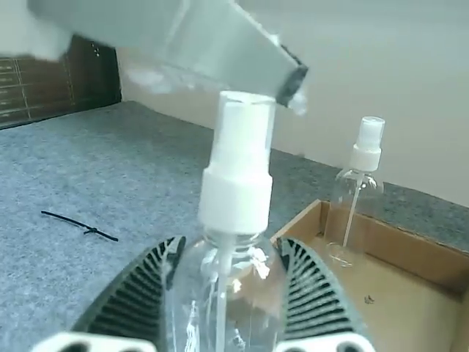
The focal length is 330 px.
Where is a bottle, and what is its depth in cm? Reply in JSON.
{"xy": [357, 193], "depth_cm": 27.5}
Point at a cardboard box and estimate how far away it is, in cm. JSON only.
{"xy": [407, 289], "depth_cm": 28.7}
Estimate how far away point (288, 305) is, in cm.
9.2
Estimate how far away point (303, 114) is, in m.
0.497
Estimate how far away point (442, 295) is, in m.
0.281
